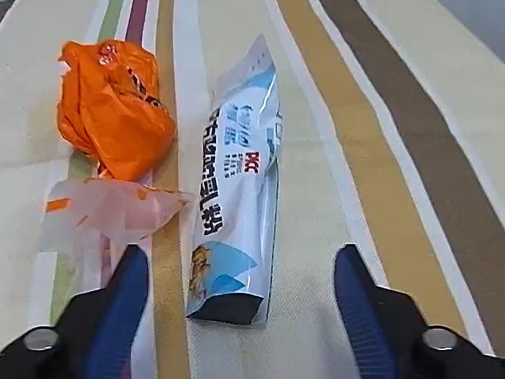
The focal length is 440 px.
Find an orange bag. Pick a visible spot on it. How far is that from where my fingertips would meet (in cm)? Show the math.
Where the fingertips would meet: pixel (243, 261), depth ≈ 13.1 cm
Orange bag: pixel (113, 116), depth ≈ 17.0 cm
Ahead = object depth - fingertip depth = 17.0 - 13.1 = 3.9 cm
Right of the fingertips ≈ -5.2 cm
Down from the fingertips ≈ -4.7 cm
Straight-line distance = sqrt(ahead^2 + right^2 + down^2) = sqrt(3.9^2 + (-5.2)^2 + (-4.7)^2) = 8.0 cm
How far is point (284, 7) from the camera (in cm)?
30.4
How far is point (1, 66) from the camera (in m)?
0.266
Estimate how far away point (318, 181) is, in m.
0.189
